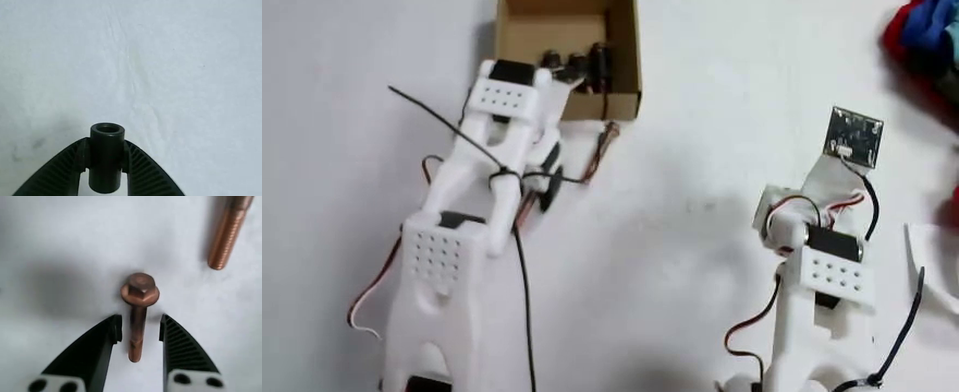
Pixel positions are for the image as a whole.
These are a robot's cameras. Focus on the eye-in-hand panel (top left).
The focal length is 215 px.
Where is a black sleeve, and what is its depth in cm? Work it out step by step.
Location: (107, 144)
Edge pixels: (106, 193), (107, 123)
Size in pixels = sqrt((107 - 106)**2 + (193 - 123)**2) = 70 px
Real size ~ 4.3 cm
Distance = focal length * real size / size in pixels = 215 * 4.3 / 70 = 13.2 cm
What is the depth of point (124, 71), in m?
0.187
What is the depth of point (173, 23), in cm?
19.1
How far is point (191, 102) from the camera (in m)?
0.178
